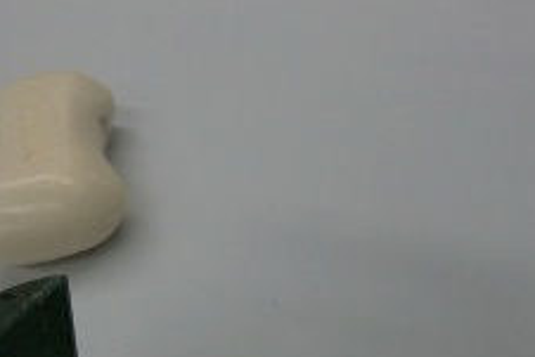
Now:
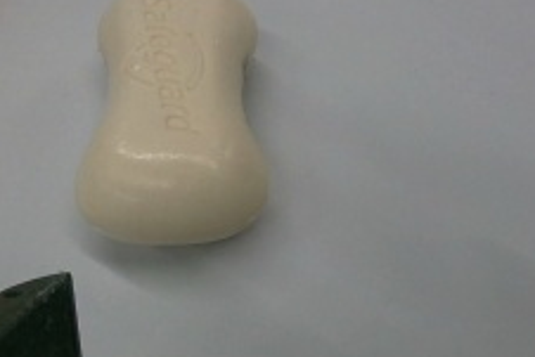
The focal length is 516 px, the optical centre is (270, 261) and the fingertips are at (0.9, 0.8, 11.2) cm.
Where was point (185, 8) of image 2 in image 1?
[44, 86]
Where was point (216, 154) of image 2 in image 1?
[69, 172]
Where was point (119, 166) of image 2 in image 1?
out of view
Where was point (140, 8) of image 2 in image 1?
[9, 94]
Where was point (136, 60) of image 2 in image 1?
[5, 126]
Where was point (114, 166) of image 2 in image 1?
out of view
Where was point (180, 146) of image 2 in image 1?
[37, 172]
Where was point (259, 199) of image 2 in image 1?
[115, 207]
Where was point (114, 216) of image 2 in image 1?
out of view
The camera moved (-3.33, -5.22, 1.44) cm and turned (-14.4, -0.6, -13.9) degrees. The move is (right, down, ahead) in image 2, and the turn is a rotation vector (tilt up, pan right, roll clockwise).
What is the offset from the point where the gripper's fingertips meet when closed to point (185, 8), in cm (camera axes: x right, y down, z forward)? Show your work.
In image 1: (44, 86)
Lens distortion: small
Without the rotation = (44, 86) rotated by (14.4, 0.6, 13.9) degrees = (91, -133)
Shift in y = -133 - 8 = -141 px
Pixels from centre = -133 - 261 = -394 px
Depth = (focal length × move down - pixels from centre × move ahead) / shift = (516 × (-5.22) - (-394) × 1.44) / (-141) = (-2693.52 - (-567.36)) / (-141) = -2126.16 / (-141) = 15.1 cm
Right of the camera = (x - centre x) × depth / focal length = (185 - 270) × 15.1 / 516 = -2.5 cm
Down from the camera = (y - centre y) × depth / focal length = (8 - 261) × 15.1 / 516 = -7.4 cm
From the fingertips = (right, down, depth) - fingertips = (-2.5, -7.4, 15.1) - (0.9, 0.8, 11.2) = (-3.4, -8.2, 3.9) cm
Is that point where the fingertips would close? no
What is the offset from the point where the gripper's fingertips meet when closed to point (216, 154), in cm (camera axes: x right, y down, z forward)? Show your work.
In image 1: (69, 172)
Lens distortion: small
Without the rotation = (69, 172) rotated by (14.4, 0.6, 13.9) degrees = (103, -20)
Shift in y = -20 - 154 = -174 px
Pixels from centre = -20 - 261 = -281 px
Depth = (focal length × move down - pixels from centre × move ahead) / shift = (516 × (-5.22) - (-281) × 1.44) / (-174) = (-2693.52 - (-404.64)) / (-174) = -2288.88 / (-174) = 13.2 cm
Right of the camera = (x - centre x) × depth / focal length = (216 - 270) × 13.2 / 516 = -1.4 cm
Down from the camera = (y - centre y) × depth / focal length = (154 - 261) × 13.2 / 516 = -2.7 cm
From the fingertips = (right, down, depth) - fingertips = (-1.4, -2.7, 13.2) - (0.9, 0.8, 11.2) = (-2.3, -3.5, 2.0) cm
Is that point where the fingertips would close? no
